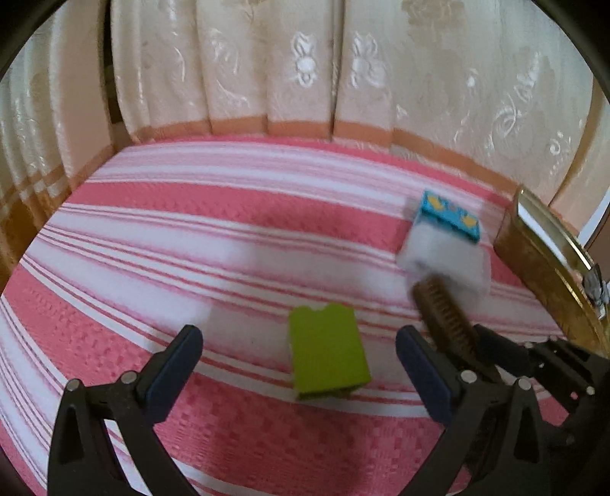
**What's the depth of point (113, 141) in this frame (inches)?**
Looking through the camera, point (113, 141) is about 12.0 in away.

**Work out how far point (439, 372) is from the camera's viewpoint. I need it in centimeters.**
The range from the camera to point (439, 372) is 6.7 cm.

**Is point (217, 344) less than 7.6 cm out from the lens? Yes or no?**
No

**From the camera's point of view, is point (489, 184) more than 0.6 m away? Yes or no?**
No

